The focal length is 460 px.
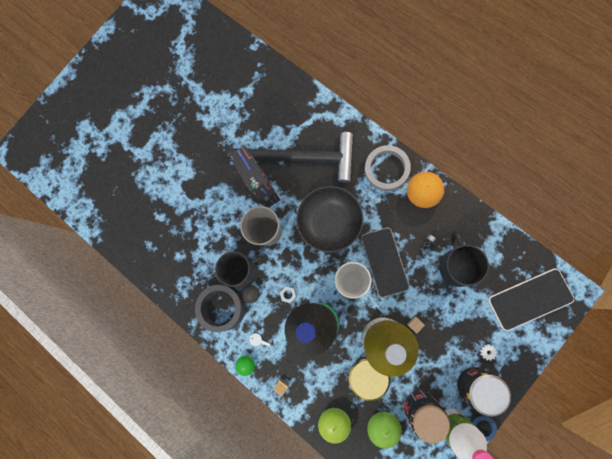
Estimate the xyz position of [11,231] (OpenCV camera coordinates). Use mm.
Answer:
(-818, 5, 1271)

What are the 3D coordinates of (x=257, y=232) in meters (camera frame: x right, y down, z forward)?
(-0.110, 0.006, 1.039)

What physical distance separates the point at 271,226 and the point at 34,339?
1.538 meters

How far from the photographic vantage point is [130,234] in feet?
3.535

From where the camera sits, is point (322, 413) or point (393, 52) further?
point (393, 52)

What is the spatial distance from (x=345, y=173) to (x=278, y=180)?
0.519 feet

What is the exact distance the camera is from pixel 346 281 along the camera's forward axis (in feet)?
3.305

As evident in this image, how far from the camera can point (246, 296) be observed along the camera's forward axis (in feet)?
3.244

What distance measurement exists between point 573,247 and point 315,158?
52.56 inches

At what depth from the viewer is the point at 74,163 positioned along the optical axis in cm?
112.0

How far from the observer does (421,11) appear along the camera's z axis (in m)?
2.051

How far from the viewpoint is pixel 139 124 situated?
44.03 inches

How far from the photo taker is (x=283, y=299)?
1002mm

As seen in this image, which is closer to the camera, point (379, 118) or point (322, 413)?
point (322, 413)

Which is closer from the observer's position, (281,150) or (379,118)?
(281,150)

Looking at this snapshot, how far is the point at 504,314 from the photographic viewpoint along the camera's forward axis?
960 millimetres

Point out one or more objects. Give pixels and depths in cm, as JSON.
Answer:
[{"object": "block", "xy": [281, 387], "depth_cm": 96.8}, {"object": "can", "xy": [483, 391], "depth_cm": 84.7}, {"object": "ball", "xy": [250, 294], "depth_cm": 98.8}]

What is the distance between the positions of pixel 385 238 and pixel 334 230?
0.114 m
